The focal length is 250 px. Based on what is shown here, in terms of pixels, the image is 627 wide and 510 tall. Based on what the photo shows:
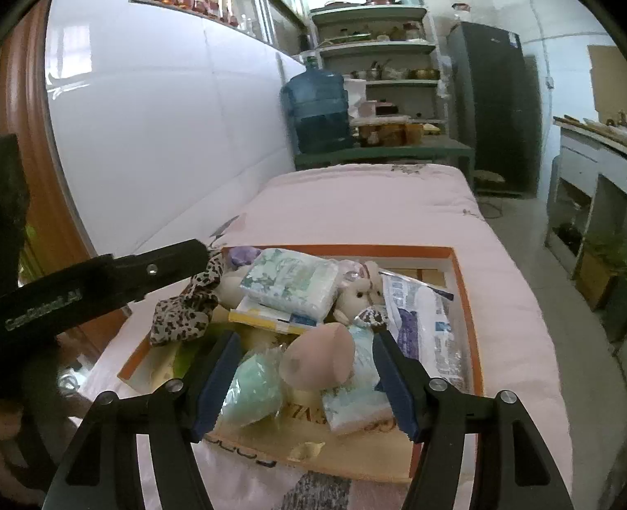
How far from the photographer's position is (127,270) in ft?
0.261

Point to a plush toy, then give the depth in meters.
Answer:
(360, 291), 0.205 meters

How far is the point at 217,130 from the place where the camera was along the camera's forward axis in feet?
1.786

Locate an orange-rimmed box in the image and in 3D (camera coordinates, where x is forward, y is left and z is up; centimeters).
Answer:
[338,248], at (29.1, -2.9, 0.8)

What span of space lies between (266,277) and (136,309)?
0.260 meters

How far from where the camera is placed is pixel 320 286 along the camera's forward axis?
19.9 cm

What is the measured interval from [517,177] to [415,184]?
6.366 feet

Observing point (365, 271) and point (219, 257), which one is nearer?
point (365, 271)

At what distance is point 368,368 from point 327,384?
0.034 m

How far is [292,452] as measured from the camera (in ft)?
0.447

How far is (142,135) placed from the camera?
1.068ft

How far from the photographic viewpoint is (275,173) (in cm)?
88.2

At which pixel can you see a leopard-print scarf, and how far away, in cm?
[186,311], 21.1 cm

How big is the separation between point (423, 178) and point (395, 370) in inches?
22.05

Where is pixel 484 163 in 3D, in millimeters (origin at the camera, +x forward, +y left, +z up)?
(1613, -1383, 761)

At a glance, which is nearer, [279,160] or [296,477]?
[296,477]

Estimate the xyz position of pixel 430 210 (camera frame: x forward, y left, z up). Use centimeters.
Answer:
(41.1, -20.7, 8.0)

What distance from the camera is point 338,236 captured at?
1.252 ft

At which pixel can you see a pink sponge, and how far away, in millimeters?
(319, 357), 134 millimeters

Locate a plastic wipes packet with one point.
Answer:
[424, 328]

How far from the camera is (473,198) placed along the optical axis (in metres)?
0.467

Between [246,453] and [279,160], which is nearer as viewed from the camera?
[246,453]

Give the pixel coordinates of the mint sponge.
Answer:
(252, 388)
